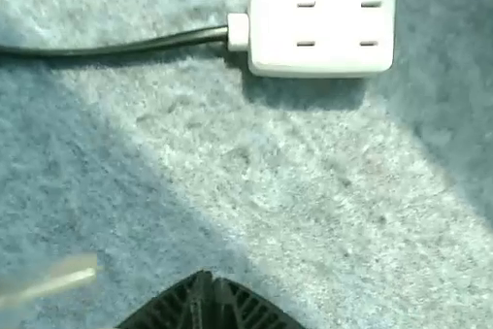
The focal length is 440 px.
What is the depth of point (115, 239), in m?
0.171
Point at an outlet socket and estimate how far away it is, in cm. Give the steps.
Pixel: (322, 27)
Edges: (228, 27), (394, 27)
Apparent size = 394 - 228 = 166 px
True size: about 5.8 cm
Distance from the camera = focal length * true size / apparent size = 440 * 5.8 / 166 = 15.4 cm
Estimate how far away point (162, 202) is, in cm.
17.1
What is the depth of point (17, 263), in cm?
16.7
